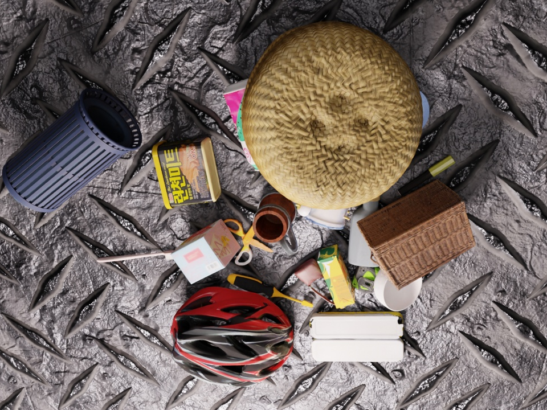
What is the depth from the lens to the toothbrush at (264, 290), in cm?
114.3
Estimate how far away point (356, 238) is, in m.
1.04
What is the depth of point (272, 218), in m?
1.00
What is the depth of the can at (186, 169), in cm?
104.5
